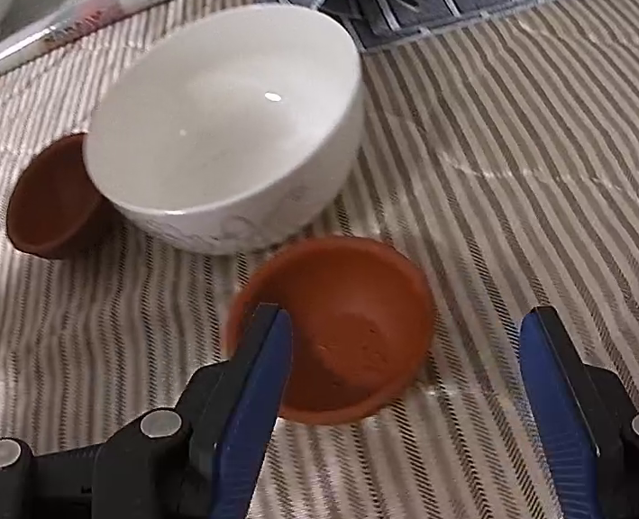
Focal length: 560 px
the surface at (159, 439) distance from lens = 0.082 metres
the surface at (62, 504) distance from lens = 0.075 metres
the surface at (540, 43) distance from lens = 0.274 metres
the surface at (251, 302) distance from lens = 0.200 metres
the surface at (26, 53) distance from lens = 0.396 metres
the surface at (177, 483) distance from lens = 0.078 metres
